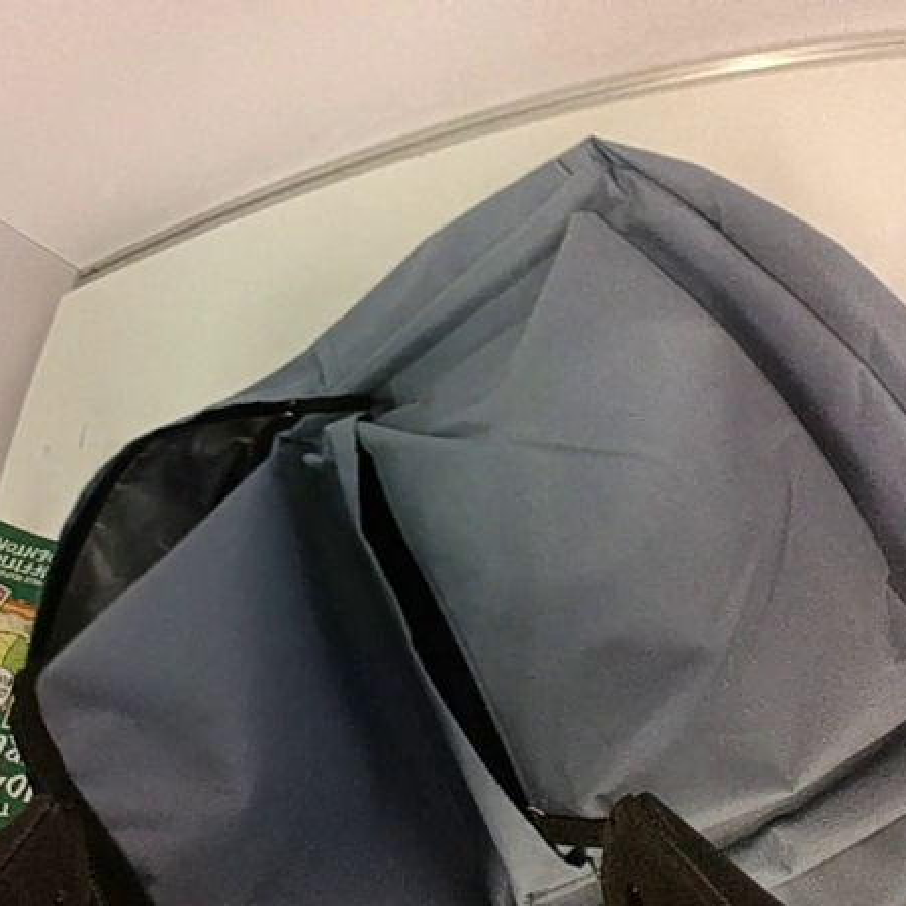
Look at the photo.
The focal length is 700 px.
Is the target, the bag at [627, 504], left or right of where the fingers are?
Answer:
Right.
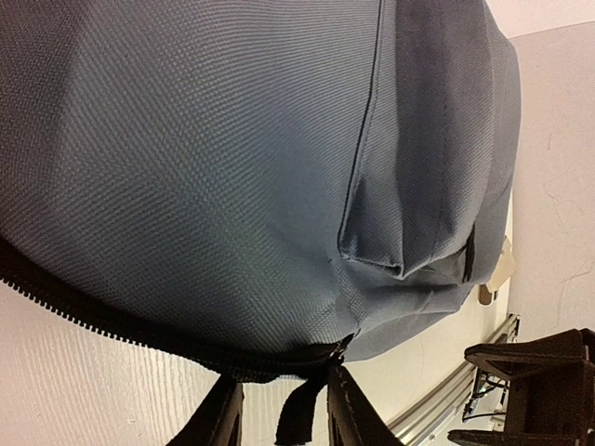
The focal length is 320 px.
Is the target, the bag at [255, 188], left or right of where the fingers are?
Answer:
Left.
